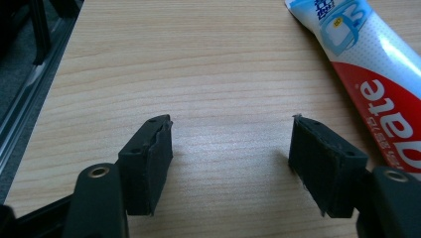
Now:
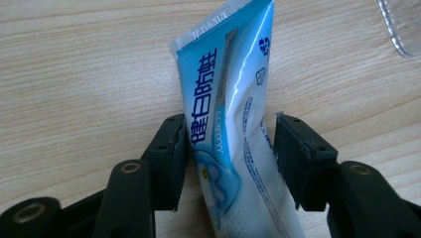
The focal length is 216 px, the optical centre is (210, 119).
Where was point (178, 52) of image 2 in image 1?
[291, 3]
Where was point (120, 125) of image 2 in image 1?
[250, 33]
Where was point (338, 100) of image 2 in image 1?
[410, 40]
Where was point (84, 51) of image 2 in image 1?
out of view
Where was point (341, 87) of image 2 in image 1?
[411, 34]
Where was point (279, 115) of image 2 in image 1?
on the gripper
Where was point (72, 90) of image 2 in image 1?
[218, 13]
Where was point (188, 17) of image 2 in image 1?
out of view
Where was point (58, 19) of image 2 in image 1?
out of view
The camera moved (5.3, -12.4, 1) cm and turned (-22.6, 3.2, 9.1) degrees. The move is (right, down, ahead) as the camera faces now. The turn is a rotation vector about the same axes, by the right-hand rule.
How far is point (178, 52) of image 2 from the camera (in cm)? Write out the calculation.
In image 1: (291, 3)
Lens distortion: small
With the camera's turn undone = (291, 3) rotated by (22.6, -3.2, -9.1) degrees = (272, -159)
Parallax in y = -159 − 52 = -211 px
Pixels from centre = -159 − 119 = -278 px
Depth = (focal length × move down − pixels from centre × move ahead) ÷ parallax = (216 × (-12.4) − (-278) × 1) ÷ (-211) = (-2678.4 − (-278)) ÷ (-211) = -2400.4 ÷ (-211) = 11.4 cm
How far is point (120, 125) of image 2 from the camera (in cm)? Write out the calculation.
In image 1: (250, 33)
Lens distortion: small
With the camera's turn undone = (250, 33) rotated by (22.6, -3.2, -9.1) degrees = (221, -97)
Parallax in y = -97 − 125 = -222 px
Pixels from centre = -97 − 119 = -216 px
Depth = (focal length × move down − pixels from centre × move ahead) ÷ parallax = (216 × (-12.4) − (-216) × 1) ÷ (-222) = (-2678.4 − (-216)) ÷ (-222) = -2462.4 ÷ (-222) = 11.1 cm
